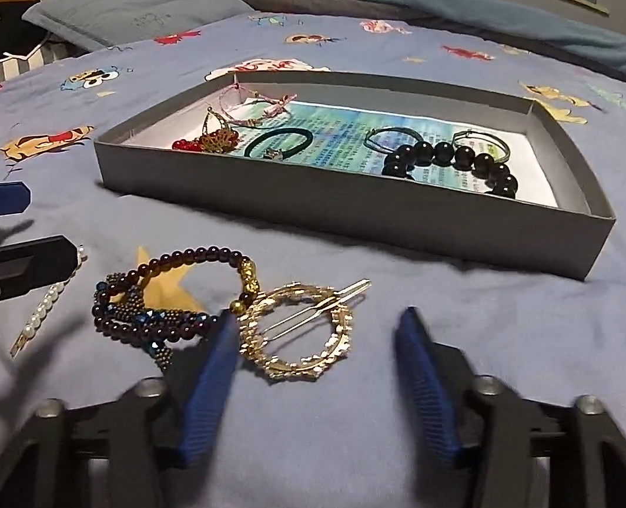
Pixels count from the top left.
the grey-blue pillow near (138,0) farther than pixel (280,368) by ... 59.8 cm
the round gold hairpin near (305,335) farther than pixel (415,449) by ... 3.6 cm
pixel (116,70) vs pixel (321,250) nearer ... pixel (321,250)
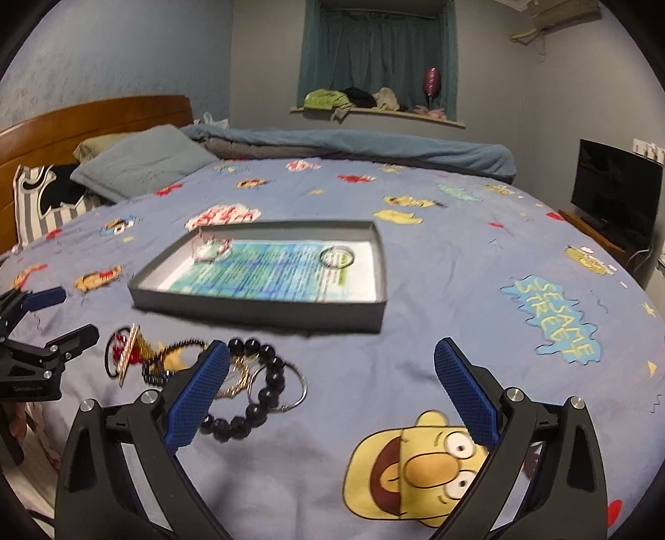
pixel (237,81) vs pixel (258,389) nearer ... pixel (258,389)
